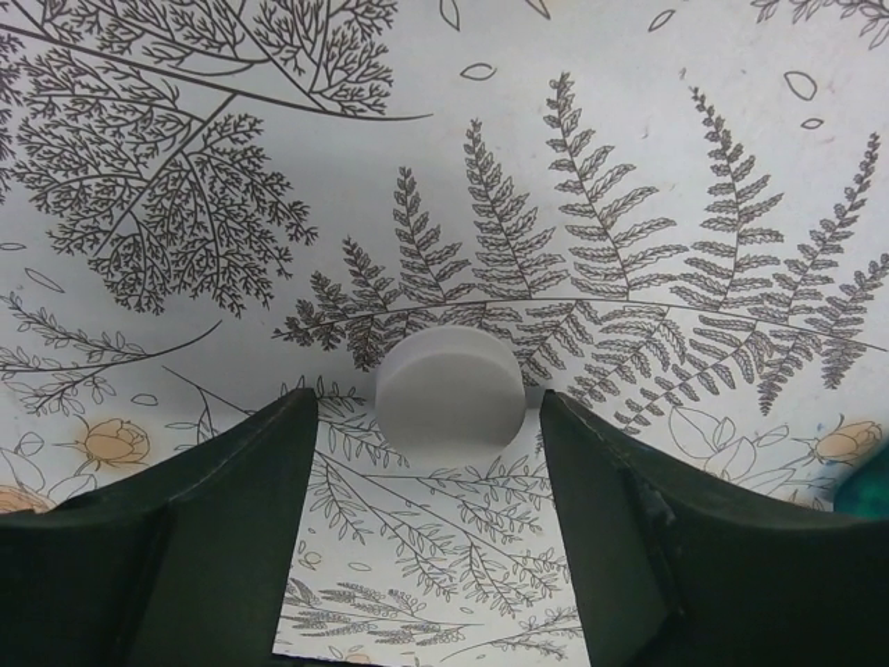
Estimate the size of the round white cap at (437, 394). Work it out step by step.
Physical size ≈ 3.8 cm
Edge pixels: (375, 394), (524, 394)
Apparent size = 524 − 375 = 149 px
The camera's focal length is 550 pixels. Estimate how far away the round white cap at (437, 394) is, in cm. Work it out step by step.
Depth = focal length × physical size ÷ apparent size = 550 × 3.8 ÷ 149 = 14.0 cm
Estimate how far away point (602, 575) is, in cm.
9.7
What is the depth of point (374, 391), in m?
0.15
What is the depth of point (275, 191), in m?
0.12
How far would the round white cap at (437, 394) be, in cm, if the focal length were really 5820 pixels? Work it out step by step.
Depth = focal length × physical size ÷ apparent size = 5820 × 3.8 ÷ 149 = 148.4 cm
